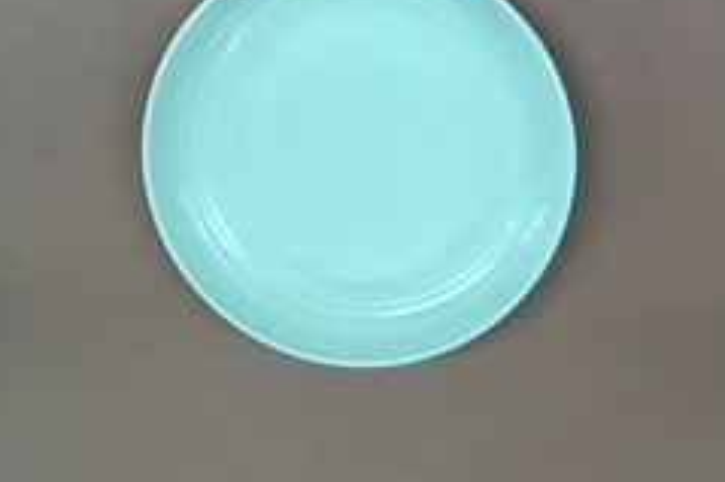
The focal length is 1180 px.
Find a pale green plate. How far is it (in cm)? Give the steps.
Position in the image: (359, 143)
Endpoints: (144, 154), (574, 154)
Apparent size = 574 - 144 = 430 px
Actual size ≈ 19.7 cm
Depth = focal length · actual size / apparent size = 1180 · 19.7 / 430 = 54.1 cm
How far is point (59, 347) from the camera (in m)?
0.586
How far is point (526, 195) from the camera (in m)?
0.544
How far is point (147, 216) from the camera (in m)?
0.571
